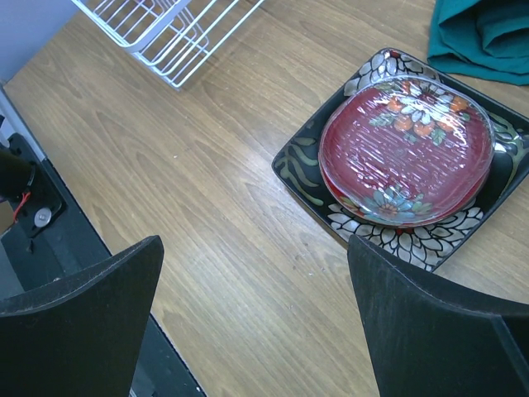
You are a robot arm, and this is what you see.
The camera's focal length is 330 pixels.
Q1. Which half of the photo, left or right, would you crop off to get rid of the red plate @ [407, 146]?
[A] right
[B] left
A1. A

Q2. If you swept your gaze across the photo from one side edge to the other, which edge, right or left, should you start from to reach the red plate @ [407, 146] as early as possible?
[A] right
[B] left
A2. A

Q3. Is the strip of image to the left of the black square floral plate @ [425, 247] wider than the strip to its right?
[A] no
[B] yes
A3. B

